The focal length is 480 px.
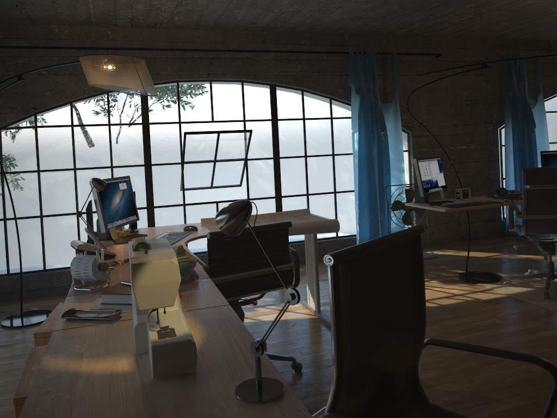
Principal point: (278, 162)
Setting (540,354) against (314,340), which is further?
(314,340)

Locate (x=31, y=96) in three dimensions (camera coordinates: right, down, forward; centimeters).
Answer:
(-227, -61, 443)

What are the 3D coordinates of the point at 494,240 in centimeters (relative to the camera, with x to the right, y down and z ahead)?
(266, 97, 592)

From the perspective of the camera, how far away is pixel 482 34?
5753 millimetres

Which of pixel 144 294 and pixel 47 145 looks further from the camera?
pixel 47 145

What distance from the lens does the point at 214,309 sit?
157cm

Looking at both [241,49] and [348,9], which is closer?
[348,9]

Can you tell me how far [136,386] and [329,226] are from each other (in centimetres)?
226

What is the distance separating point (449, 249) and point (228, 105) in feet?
47.0

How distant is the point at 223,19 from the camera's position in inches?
180

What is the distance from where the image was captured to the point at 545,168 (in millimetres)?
3742

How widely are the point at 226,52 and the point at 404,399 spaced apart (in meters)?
4.16

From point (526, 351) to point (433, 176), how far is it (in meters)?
1.60

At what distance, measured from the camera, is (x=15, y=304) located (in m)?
4.25

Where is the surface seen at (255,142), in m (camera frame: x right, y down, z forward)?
(-0.84, -0.72, 17.84)

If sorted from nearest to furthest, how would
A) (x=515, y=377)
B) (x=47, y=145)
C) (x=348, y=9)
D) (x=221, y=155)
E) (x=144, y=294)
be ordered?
(x=144, y=294)
(x=515, y=377)
(x=348, y=9)
(x=221, y=155)
(x=47, y=145)

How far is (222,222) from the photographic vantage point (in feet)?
3.37

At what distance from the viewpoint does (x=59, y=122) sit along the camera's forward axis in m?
20.1

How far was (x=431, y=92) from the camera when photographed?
18.9ft

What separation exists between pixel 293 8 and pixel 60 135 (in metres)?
18.1

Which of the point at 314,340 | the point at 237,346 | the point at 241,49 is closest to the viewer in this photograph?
the point at 237,346

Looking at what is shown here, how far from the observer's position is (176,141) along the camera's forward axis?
18981 millimetres

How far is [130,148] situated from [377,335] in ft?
62.8
